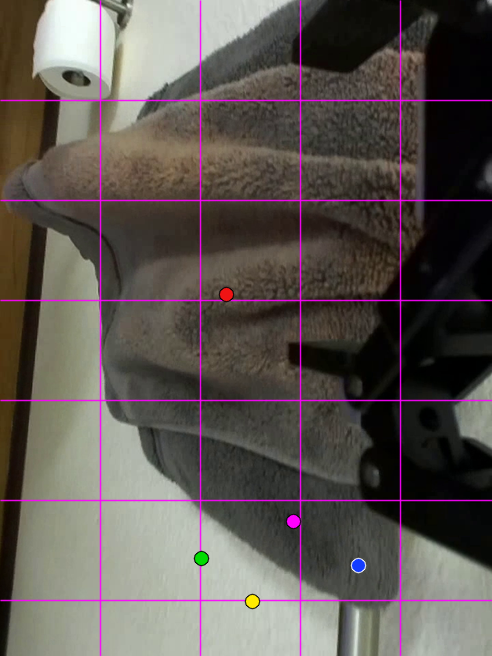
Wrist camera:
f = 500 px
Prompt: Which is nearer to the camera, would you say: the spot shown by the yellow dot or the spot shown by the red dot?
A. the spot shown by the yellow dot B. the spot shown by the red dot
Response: B. the spot shown by the red dot

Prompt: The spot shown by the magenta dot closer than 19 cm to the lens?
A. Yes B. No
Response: B. No

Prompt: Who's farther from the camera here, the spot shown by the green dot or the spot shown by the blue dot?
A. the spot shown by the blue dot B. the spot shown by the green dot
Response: B. the spot shown by the green dot

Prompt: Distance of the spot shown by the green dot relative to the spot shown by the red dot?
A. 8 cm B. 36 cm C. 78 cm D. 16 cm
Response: B. 36 cm

